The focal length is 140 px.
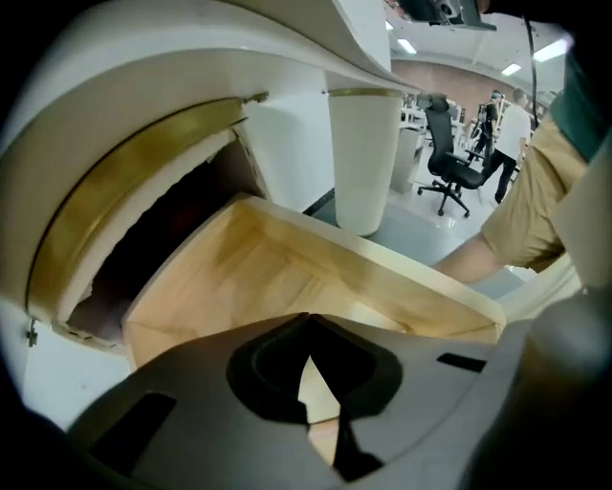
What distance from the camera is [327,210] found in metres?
1.13

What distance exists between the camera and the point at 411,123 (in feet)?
3.91

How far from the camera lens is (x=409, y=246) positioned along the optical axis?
793 mm

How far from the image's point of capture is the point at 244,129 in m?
0.11

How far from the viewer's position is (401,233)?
856mm

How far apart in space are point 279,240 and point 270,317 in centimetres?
9.9

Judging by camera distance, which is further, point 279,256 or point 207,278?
point 279,256

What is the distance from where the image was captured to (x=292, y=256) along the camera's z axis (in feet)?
0.64

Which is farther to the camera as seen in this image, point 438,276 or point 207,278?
point 207,278

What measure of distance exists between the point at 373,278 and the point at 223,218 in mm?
168

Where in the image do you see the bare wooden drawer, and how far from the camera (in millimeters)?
(240, 278), 201 millimeters

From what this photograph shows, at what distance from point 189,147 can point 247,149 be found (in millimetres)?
60

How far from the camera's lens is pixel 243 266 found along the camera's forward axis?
205 mm

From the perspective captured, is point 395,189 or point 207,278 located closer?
point 207,278

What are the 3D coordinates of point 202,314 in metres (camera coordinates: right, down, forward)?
(-0.154, 0.103, 0.170)

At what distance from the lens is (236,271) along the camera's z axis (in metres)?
0.20

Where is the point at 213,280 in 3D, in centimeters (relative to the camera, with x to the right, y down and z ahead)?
(-12.9, 5.1, 17.4)

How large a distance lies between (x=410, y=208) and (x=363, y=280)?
64.62 inches
